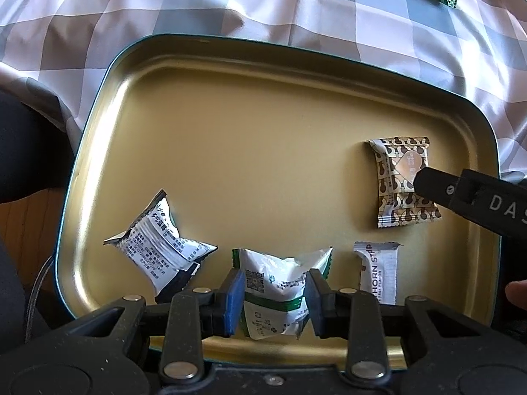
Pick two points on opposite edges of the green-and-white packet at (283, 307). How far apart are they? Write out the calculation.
Physical span ≈ 4.5 cm
Opposite edges: (283, 258), (283, 335)
Apparent span = 335 − 258 = 77 px
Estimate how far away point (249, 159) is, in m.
0.219
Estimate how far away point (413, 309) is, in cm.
8.6
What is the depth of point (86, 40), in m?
0.233
